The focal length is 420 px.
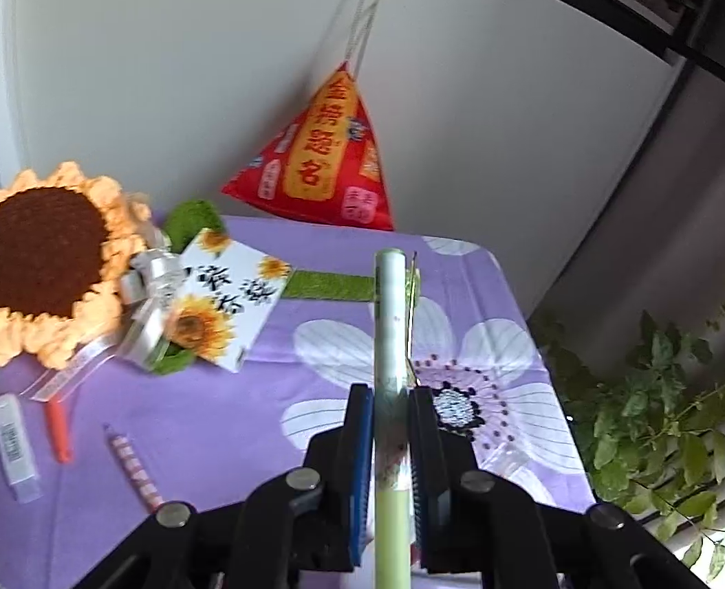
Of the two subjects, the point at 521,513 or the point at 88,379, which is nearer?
the point at 521,513

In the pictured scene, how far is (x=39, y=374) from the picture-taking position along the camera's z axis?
233 mm

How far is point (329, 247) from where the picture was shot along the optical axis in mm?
409

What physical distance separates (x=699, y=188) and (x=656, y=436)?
17.20 inches

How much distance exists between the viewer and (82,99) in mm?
450

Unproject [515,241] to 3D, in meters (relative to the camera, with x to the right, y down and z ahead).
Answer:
(0.293, -0.102, 0.771)

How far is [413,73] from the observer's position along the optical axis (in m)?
0.511

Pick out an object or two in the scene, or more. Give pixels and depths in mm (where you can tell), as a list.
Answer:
- white correction tape (15, 449)
- crocheted sunflower (39, 262): 235 mm
- red pouch (324, 165): 451 mm
- pale green pen (391, 428): 117 mm
- checked pen (136, 465): 224 mm
- card (225, 307): 302 mm

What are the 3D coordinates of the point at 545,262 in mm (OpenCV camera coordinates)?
(382, -67, 826)

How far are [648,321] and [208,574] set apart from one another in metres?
0.639

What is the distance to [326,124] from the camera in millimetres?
449

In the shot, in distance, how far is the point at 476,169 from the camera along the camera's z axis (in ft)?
2.102

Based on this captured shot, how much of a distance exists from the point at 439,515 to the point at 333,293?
0.953ft

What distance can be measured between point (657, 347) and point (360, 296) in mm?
366

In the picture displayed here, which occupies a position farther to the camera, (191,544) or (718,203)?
(718,203)

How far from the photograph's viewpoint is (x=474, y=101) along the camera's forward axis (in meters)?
0.550

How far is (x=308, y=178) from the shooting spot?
45.6 cm

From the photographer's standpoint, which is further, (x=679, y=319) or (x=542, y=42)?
(x=679, y=319)
